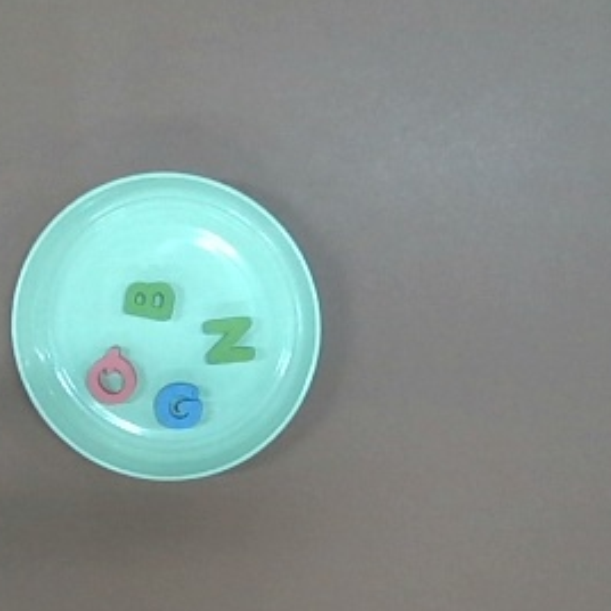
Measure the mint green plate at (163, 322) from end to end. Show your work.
Real size ≈ 19.8 cm
Edges: (12, 327), (320, 327)
Size in the image = 320 − 12 = 308 px
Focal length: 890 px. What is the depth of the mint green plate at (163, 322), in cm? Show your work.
Distance from the camera = focal length × real size / size in the image = 890 × 19.8 / 308 = 57.2 cm
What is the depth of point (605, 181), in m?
0.571
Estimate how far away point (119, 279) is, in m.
0.585
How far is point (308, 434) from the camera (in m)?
0.601
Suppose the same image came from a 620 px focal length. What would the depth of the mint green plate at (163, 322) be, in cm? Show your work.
Distance from the camera = focal length × real size / size in the image = 620 × 19.8 / 308 = 39.9 cm
